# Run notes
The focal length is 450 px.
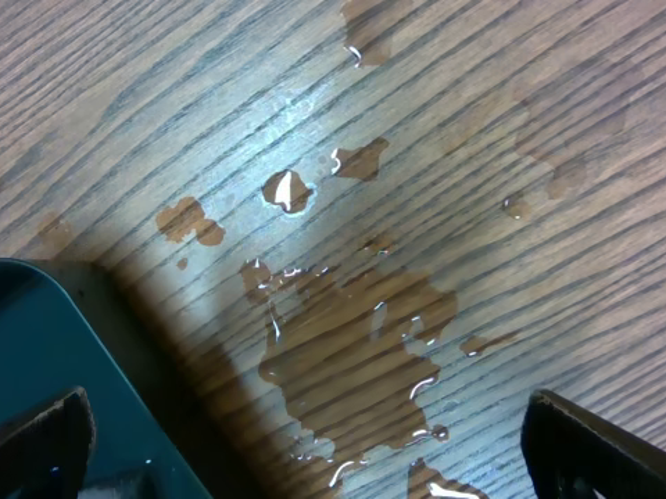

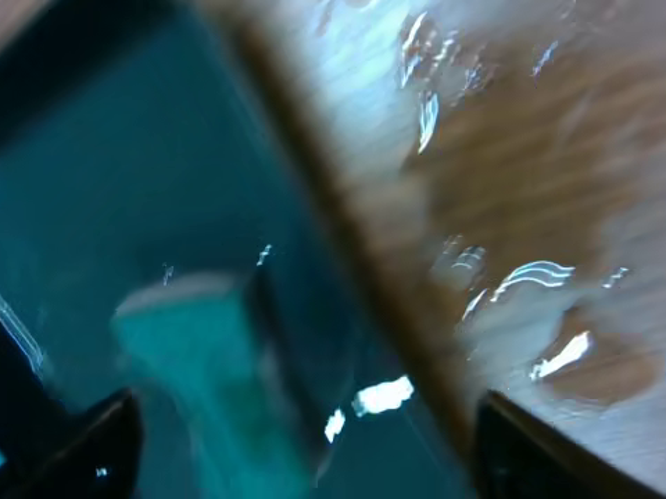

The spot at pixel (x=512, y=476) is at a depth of 8.1 centimeters.
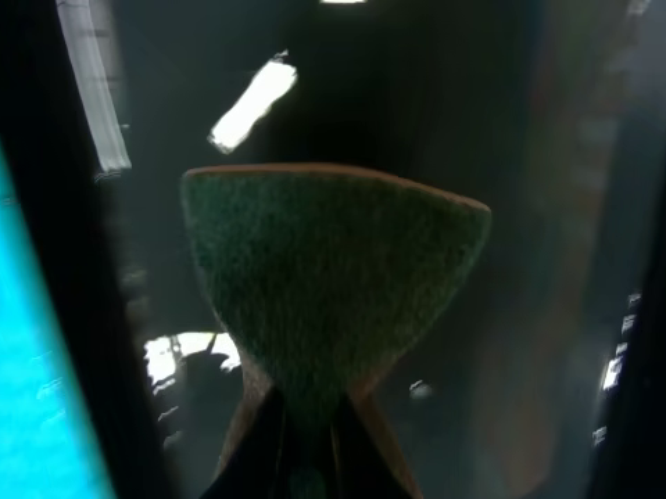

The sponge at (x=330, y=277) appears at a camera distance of 8.2 centimeters.
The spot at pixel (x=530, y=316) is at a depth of 15.6 centimeters.
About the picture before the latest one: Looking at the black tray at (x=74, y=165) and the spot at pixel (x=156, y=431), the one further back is the spot at pixel (x=156, y=431).
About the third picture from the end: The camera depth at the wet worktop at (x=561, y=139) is 16.9 centimeters.
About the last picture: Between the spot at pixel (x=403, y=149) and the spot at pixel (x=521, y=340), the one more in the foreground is the spot at pixel (x=403, y=149).
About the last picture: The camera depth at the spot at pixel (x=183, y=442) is 18.0 centimeters.
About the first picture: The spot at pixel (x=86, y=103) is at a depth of 16.7 centimeters.
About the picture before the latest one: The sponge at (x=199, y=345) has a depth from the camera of 15.9 centimeters.
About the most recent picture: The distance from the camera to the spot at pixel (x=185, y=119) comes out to 12.9 centimeters.
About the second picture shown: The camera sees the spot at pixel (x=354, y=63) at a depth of 14.1 centimeters.
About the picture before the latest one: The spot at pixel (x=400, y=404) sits 18.3 centimeters from the camera.
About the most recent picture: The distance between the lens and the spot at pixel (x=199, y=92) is 12.6 centimeters.
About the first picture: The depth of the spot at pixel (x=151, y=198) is 17.2 centimeters.
